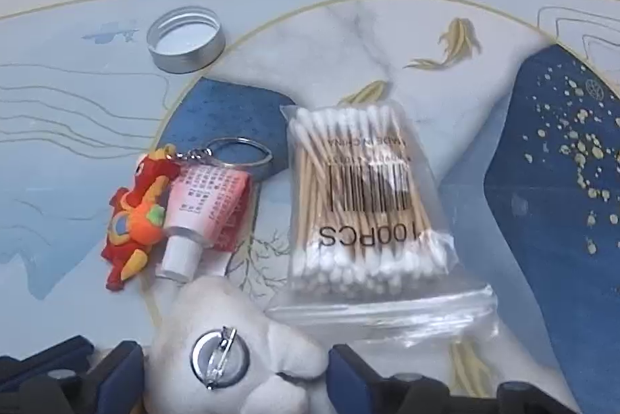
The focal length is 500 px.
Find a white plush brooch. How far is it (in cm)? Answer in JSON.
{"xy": [231, 371], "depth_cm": 13.8}
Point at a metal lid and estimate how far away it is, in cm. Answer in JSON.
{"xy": [185, 39], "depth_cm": 25.0}
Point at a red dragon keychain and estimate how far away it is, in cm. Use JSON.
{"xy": [134, 220], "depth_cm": 18.3}
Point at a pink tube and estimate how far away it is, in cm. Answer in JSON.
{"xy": [204, 208], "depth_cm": 17.9}
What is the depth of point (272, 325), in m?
0.15
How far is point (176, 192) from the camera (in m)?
0.18
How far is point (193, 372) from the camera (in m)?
0.14
